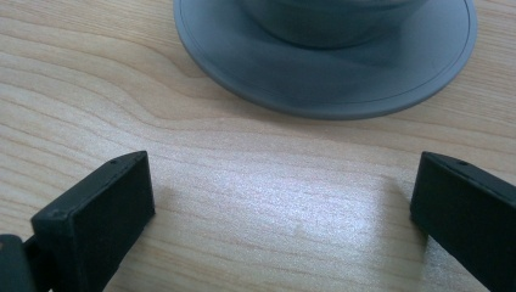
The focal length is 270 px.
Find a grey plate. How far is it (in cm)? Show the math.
Position in the image: (363, 82)
Opposite edges: (194, 59), (467, 59)
Apparent span = 467 - 194 = 273 px
True span ~ 12.8 cm
Distance = focal length * true span / apparent span = 270 * 12.8 / 273 = 12.7 cm
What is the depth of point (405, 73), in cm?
11.8
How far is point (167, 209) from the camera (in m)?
0.10
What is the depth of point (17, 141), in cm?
10.9
